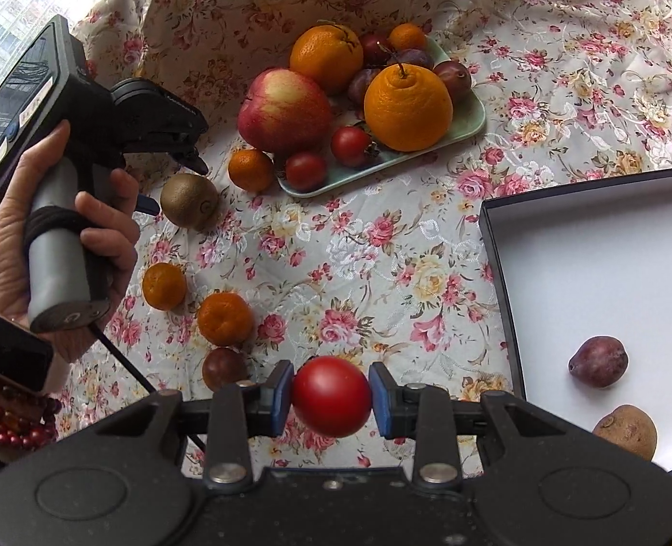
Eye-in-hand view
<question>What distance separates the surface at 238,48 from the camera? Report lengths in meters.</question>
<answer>0.285 meters</answer>
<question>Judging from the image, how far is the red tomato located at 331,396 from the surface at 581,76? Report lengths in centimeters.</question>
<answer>35.6 centimeters</answer>
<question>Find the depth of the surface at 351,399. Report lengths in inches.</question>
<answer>4.5 inches</answer>
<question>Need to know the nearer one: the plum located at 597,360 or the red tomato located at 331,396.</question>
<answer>the red tomato</answer>
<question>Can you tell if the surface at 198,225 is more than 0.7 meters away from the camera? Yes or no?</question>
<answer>no</answer>
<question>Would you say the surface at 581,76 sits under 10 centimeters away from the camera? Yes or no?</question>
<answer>no</answer>
